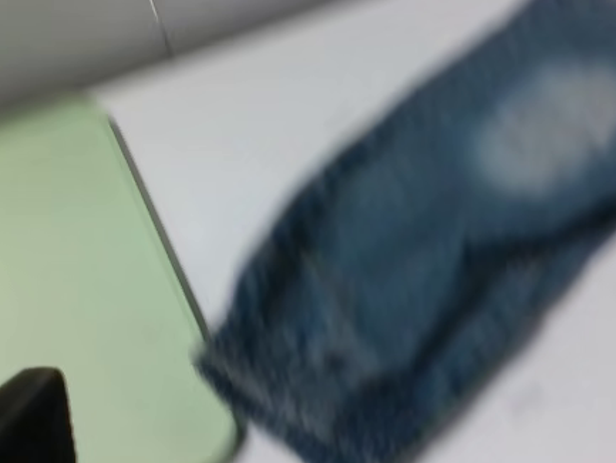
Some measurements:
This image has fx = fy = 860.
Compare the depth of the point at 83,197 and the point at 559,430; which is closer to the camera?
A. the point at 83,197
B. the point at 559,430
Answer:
B.
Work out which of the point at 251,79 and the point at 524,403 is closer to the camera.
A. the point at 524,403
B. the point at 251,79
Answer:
A.
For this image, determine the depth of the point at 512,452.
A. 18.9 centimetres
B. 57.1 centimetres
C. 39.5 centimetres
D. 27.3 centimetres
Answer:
C.
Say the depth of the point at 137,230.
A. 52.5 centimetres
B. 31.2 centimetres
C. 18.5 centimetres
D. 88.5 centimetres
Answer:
A.
